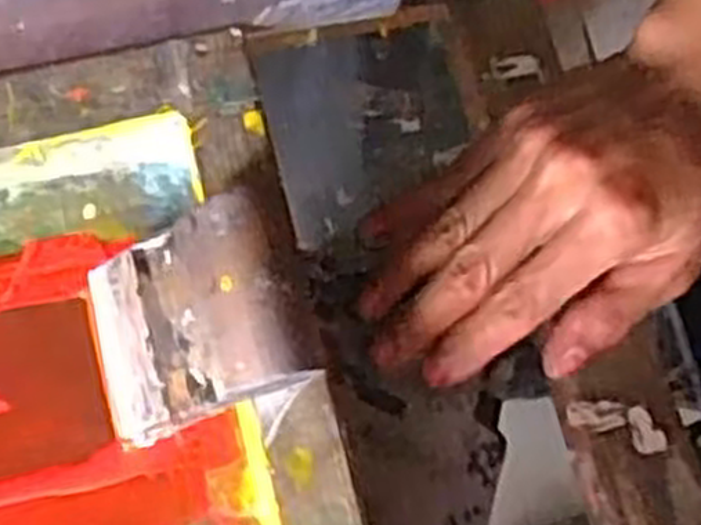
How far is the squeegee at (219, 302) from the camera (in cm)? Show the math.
Endpoints: (98, 357), (299, 273)
Actual size ≈ 7.1 cm
Size in the image = √((299 − 98)² + (357 − 273)²) = 218 px
Focal length ≈ 1100 px
Distance from the camera = focal length × actual size ÷ size in the image = 1100 × 7.1 ÷ 218 = 35.8 cm
